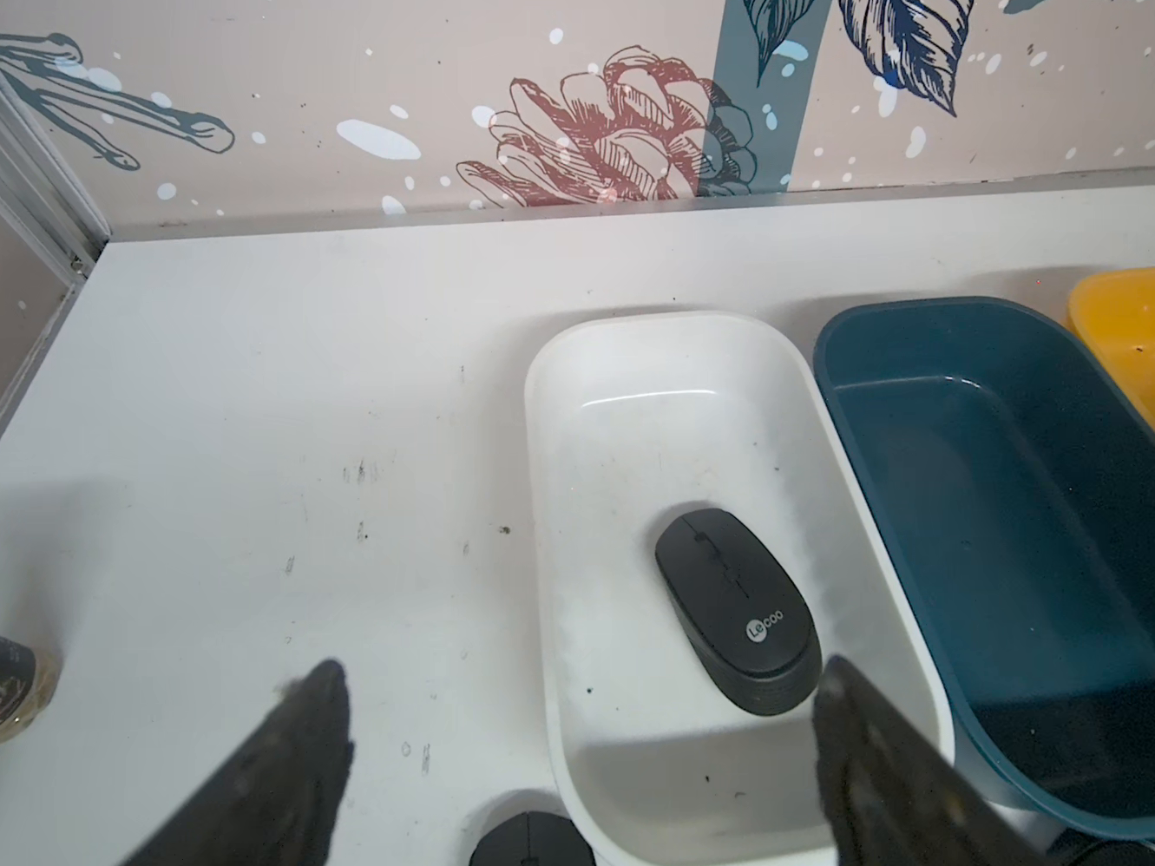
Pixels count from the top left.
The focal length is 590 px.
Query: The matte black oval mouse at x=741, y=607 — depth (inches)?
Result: approximately 11.2 inches
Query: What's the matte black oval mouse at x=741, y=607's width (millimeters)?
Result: approximately 59 millimeters
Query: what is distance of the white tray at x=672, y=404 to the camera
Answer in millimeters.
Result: approximately 388 millimeters
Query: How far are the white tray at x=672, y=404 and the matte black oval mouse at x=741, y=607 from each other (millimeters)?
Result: approximately 133 millimeters
